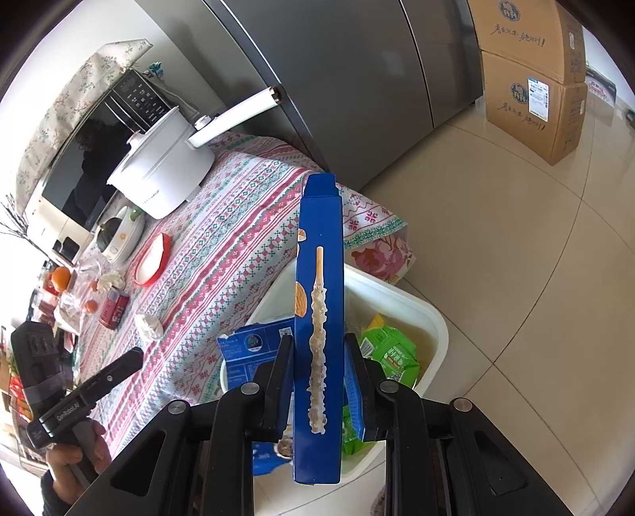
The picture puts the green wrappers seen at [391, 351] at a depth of 27.6cm.
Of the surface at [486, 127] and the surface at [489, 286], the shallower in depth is the surface at [489, 286].
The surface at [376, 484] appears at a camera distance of 35.8cm.
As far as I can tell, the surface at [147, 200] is 40.8cm from the camera.
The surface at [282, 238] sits 28.9cm from the camera.
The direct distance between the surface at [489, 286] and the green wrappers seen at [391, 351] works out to 32.8cm.
